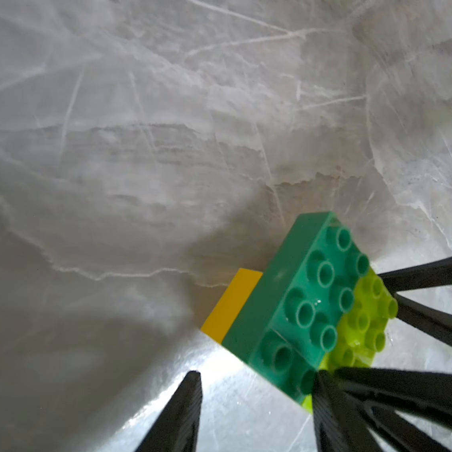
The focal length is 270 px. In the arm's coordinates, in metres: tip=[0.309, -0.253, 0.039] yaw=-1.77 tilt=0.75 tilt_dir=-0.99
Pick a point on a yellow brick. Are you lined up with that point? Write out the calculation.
Yellow brick: at (231, 305)
Where the gripper would land, going straight down: (215, 356)
Error right in the image ≈ 0.002 m
Error up in the image ≈ 0.024 m
Image right, in the arm's axes = (cos(yaw), sin(yaw)) = (cos(-1.77), sin(-1.77)) = (-0.198, -0.980)
Image up, in the arm's axes = (-sin(yaw), cos(yaw)) = (0.980, -0.198)
Move = error right × image right + error up × image up = 0.002 × (-0.198, -0.980) + 0.024 × (0.980, -0.198) = (0.023, -0.007) m
Target = tip + move = (0.309, -0.253) + (0.023, -0.007) = (0.332, -0.260) m
Distance to move = √(0.023² + (-0.007)²) = 0.024 m
Lined up (within 0.02 m)? 0.024 ≥ 0.02, so no
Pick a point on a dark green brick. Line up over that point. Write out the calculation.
Dark green brick: at (305, 305)
Where the gripper would land, going straight down: (215, 356)
Error right in the image ≈ 0.017 m
Error up in the image ≈ 0.027 m
Image right, in the arm's axes = (cos(yaw), sin(yaw)) = (cos(-1.77), sin(-1.77)) = (-0.198, -0.980)
Image up, in the arm's axes = (-sin(yaw), cos(yaw)) = (0.980, -0.198)
Move = error right × image right + error up × image up = 0.017 × (-0.198, -0.980) + 0.027 × (0.980, -0.198) = (0.023, -0.022) m
Target = tip + move = (0.309, -0.253) + (0.023, -0.022) = (0.332, -0.275) m
Distance to move = √(0.023² + (-0.022)²) = 0.032 m
Lined up before moving (within 0.02 m)? 0.032 ≥ 0.02, so no
